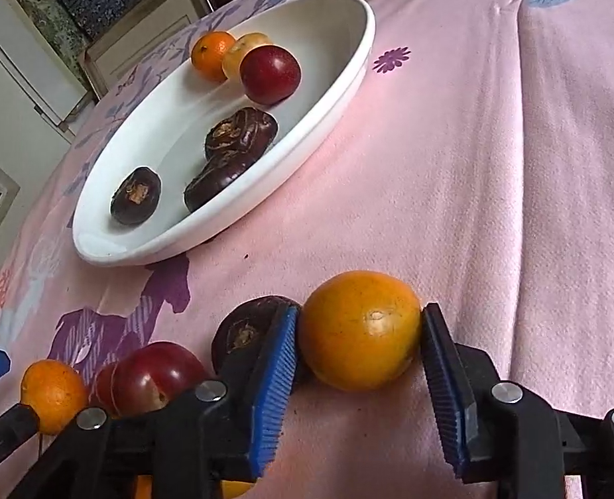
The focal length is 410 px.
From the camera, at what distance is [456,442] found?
0.220 feet

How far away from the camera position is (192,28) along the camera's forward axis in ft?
1.886

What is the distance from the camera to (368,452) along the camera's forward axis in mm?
115

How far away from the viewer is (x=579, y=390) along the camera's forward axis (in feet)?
0.289

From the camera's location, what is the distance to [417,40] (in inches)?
8.92

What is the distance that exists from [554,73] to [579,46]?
0.082ft

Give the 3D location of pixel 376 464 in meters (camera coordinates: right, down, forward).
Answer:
(0.019, 0.066, 0.111)

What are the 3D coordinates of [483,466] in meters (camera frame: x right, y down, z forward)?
(0.031, 0.041, 0.063)

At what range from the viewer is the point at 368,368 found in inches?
4.21

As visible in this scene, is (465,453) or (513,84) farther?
(513,84)

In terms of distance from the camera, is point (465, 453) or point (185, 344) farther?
point (185, 344)

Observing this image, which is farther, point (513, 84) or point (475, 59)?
point (475, 59)

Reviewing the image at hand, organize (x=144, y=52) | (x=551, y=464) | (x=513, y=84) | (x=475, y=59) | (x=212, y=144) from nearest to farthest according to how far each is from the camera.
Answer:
(x=551, y=464), (x=513, y=84), (x=475, y=59), (x=212, y=144), (x=144, y=52)

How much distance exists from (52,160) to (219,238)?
1446mm

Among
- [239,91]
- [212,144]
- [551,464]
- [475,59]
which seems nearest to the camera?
[551,464]

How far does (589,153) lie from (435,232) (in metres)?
0.067

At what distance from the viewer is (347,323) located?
10.8 centimetres

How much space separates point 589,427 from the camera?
63 mm

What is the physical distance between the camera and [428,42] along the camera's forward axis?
0.219 metres

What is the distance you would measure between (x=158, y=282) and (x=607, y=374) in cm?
22.4

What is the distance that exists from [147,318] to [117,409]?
81 mm

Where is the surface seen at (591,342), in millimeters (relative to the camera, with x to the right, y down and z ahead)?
(79, 28, 93)

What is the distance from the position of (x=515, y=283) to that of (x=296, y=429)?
0.089 metres
